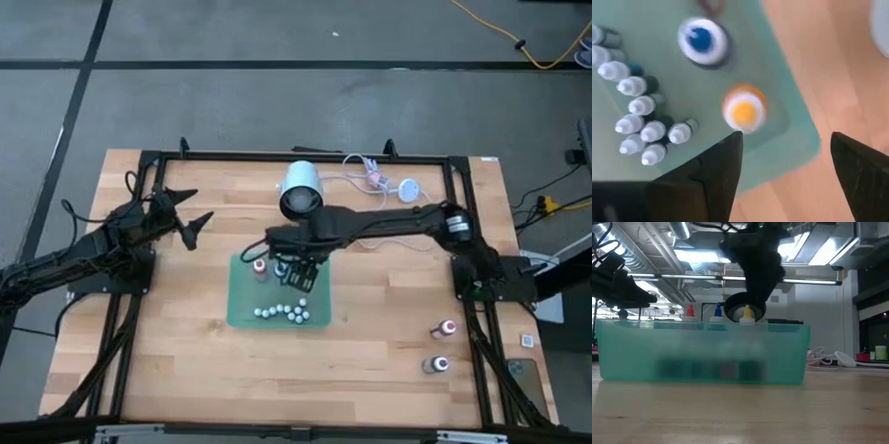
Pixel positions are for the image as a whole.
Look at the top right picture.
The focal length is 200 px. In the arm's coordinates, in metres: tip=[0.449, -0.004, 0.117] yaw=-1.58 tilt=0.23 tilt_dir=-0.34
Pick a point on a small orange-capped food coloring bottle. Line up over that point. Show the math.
Small orange-capped food coloring bottle: at (744, 110)
Going straight down, the gripper lands at: (770, 111)
Offset right in the picture ≈ -0.025 m
Offset up in the picture ≈ 0.015 m
Picture right, in the arm's axes = (cos(yaw), sin(yaw)) = (cos(-1.58), sin(-1.58)) = (-0.009, -1.000)
Picture up, in the arm's axes = (-sin(yaw), cos(yaw)) = (1.000, -0.009)
Move = offset right × picture right + offset up × picture up = -0.025 × (-0.009, -1.000) + 0.015 × (1.000, -0.009) = (0.015, 0.025) m
New position = tip + move = (0.449, -0.004) + (0.015, 0.025) = (0.464, 0.021) m
Length of the move = √(0.015² + 0.025²) = 0.029 m
Lined up before moving (within 0.02 m)? 0.029 ≥ 0.02, so no
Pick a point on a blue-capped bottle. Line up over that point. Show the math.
Blue-capped bottle: at (701, 39)
Going straight down, the gripper lands at: (770, 111)
Offset right in the picture ≈ -0.050 m
Offset up in the picture ≈ 0.059 m
Picture right, in the arm's axes = (cos(yaw), sin(yaw)) = (cos(-1.58), sin(-1.58)) = (-0.009, -1.000)
Picture up, in the arm's axes = (-sin(yaw), cos(yaw)) = (1.000, -0.009)
Move = offset right × picture right + offset up × picture up = -0.050 × (-0.009, -1.000) + 0.059 × (1.000, -0.009) = (0.059, 0.049) m
New position = tip + move = (0.449, -0.004) + (0.059, 0.049) = (0.508, 0.045) m
Length of the move = √(0.059² + 0.049²) = 0.077 m
Lined up before moving (within 0.02 m)? 0.077 ≥ 0.02, so no
